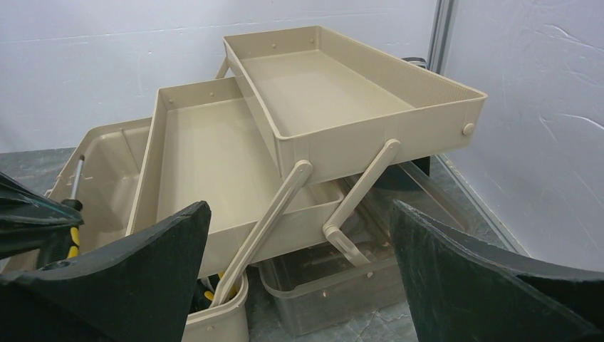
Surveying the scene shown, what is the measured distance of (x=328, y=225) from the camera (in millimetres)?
245

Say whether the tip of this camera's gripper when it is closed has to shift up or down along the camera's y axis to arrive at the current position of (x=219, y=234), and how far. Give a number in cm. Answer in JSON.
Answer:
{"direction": "down", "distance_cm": 2.9}

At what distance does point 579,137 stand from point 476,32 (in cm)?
25.9

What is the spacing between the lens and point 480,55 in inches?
20.10

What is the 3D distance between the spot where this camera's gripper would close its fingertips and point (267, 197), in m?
0.168

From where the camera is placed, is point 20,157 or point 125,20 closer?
point 125,20

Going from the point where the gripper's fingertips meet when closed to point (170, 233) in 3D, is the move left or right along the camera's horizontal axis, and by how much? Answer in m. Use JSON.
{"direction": "left", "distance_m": 0.044}

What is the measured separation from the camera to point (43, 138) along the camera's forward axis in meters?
0.699

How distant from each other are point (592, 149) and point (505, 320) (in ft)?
1.284

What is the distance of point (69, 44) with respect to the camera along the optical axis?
59.8 cm

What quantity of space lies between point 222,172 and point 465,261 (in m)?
0.311

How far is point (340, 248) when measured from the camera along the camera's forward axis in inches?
10.01

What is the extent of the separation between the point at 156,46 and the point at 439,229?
0.665m

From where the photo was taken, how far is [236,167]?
364 millimetres

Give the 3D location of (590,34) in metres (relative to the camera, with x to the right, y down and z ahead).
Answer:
(0.311, -0.148, 0.329)

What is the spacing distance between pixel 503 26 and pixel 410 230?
48.3 centimetres

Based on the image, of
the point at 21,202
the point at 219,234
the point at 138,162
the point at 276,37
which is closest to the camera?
the point at 219,234

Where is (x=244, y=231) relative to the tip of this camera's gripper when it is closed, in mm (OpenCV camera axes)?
(-41, 27, 81)

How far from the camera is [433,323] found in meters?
0.100

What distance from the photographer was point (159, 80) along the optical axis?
646mm

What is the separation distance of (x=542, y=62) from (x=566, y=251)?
0.241 meters

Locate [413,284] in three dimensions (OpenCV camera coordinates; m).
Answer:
(0.044, 0.043, 0.118)

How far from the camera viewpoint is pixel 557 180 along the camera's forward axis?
383 millimetres

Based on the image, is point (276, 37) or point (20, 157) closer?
point (276, 37)

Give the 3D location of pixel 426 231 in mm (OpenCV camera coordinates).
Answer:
(43, 20, 105)

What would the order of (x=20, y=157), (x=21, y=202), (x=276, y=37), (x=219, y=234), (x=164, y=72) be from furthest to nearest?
(x=20, y=157)
(x=164, y=72)
(x=276, y=37)
(x=21, y=202)
(x=219, y=234)

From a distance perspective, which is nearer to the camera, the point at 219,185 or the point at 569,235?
the point at 219,185
